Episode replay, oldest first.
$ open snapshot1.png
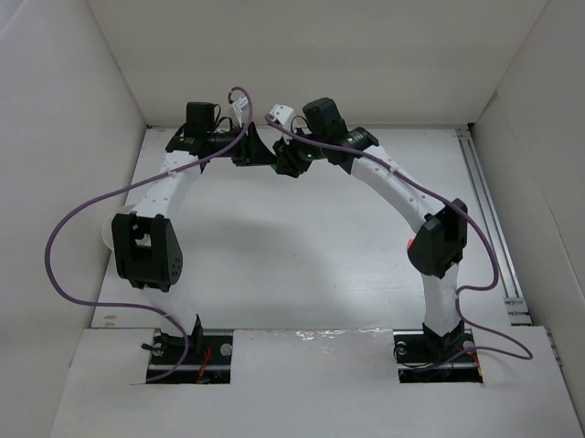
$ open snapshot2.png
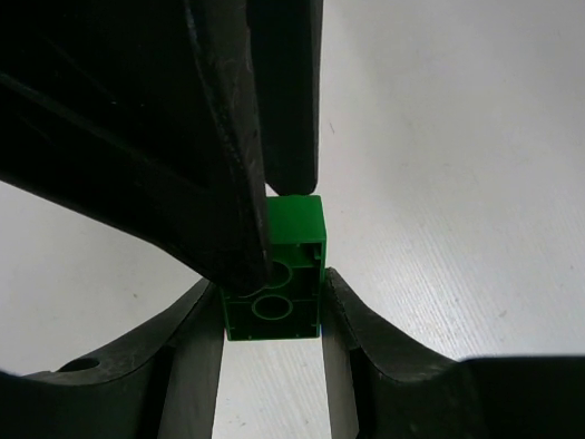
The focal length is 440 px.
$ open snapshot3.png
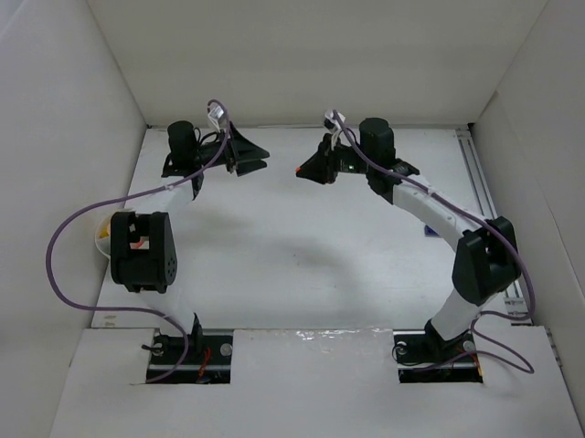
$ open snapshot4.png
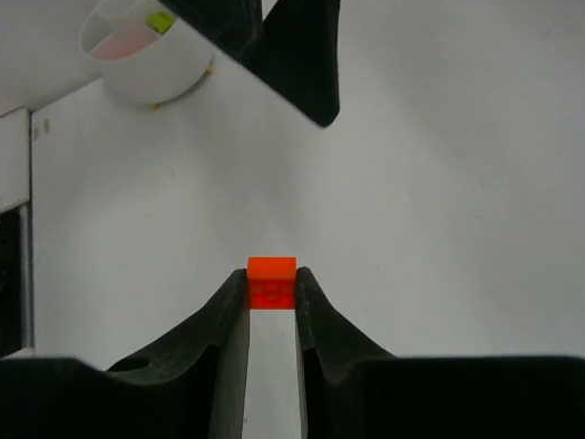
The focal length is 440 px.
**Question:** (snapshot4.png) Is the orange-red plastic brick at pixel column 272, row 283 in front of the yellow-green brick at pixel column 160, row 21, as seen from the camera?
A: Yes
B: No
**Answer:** A: Yes

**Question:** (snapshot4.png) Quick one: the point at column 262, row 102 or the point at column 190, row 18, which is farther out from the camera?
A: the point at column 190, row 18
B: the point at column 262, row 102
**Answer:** B: the point at column 262, row 102

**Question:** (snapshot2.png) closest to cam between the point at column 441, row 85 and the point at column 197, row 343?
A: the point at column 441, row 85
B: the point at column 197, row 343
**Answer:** B: the point at column 197, row 343

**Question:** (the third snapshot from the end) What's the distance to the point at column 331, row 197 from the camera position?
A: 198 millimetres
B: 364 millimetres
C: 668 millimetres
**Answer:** B: 364 millimetres

